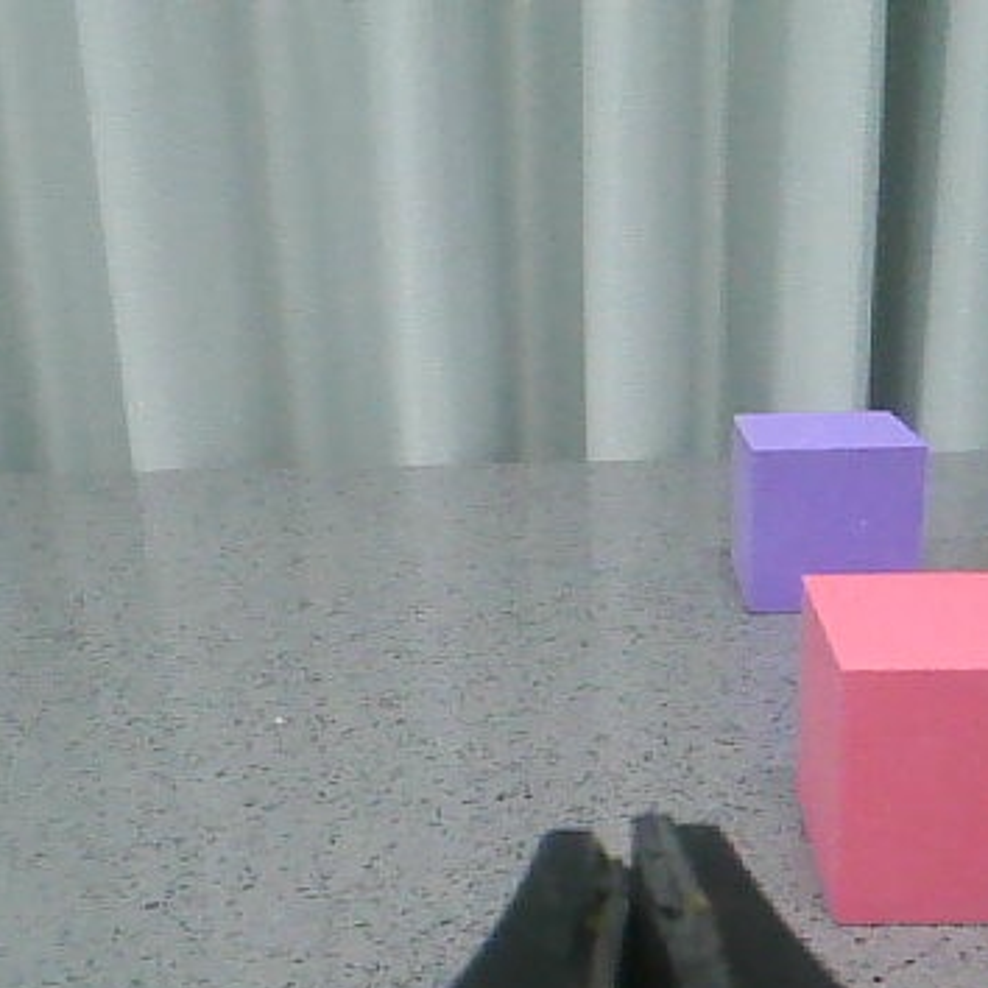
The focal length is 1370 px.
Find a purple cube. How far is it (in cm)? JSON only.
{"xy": [830, 487], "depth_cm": 46.8}
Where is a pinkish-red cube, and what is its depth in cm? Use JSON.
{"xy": [967, 696], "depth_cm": 27.9}
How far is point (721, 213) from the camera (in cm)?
67.4
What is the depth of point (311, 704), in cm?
41.2
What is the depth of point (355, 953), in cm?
29.0
